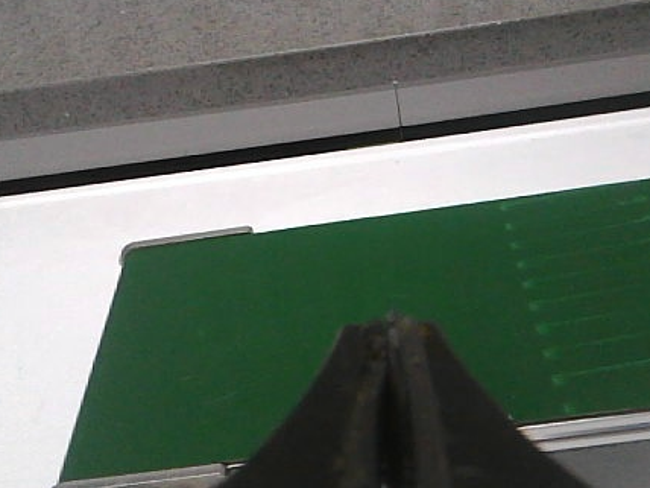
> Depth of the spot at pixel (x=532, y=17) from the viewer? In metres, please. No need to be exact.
It's 0.52m away.
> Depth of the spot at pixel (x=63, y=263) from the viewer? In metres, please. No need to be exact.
It's 0.56m away.
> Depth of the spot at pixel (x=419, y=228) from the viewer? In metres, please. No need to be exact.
It's 0.42m away.
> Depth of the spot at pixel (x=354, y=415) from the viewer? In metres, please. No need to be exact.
It's 0.09m away.
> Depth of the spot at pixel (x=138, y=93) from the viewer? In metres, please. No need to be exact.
It's 0.57m away.
